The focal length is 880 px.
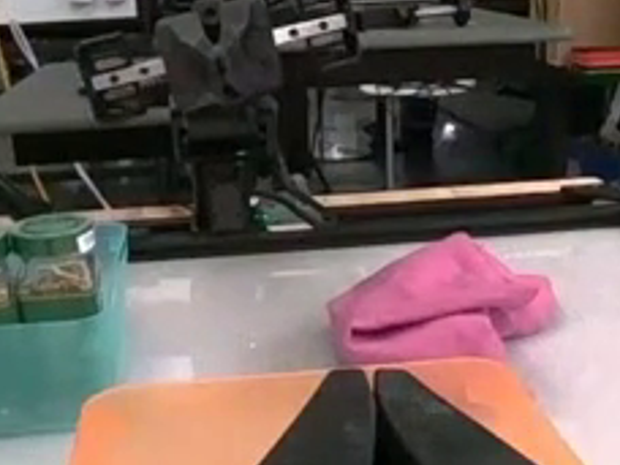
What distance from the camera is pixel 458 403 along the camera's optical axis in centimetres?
38.6

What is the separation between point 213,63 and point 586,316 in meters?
0.303

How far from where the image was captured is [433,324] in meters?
0.492

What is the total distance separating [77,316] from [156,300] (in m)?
0.196

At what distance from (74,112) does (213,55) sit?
25.78 inches

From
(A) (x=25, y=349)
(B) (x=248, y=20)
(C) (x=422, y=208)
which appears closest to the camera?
(A) (x=25, y=349)

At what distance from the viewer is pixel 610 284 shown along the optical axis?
0.672 metres

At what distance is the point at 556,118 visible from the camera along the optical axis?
2.496 m

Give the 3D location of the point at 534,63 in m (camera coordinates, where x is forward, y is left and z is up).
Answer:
(1.133, -0.283, 0.212)

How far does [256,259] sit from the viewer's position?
749 mm

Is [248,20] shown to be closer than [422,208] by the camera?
Yes

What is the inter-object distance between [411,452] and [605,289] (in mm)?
615

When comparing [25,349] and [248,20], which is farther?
[248,20]

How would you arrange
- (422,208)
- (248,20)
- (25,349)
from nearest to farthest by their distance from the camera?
1. (25,349)
2. (248,20)
3. (422,208)

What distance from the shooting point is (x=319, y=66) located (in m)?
0.595

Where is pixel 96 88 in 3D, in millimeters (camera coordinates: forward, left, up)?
(583, 141, 94)

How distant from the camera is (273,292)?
2.220 ft

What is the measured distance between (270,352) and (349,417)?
0.489m

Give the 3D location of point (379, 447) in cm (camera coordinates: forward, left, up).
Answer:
(8.6, -0.7, -2.1)

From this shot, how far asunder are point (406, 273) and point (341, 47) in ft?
0.509

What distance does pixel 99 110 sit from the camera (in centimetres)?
58.8

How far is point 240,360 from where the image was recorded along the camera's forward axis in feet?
1.854
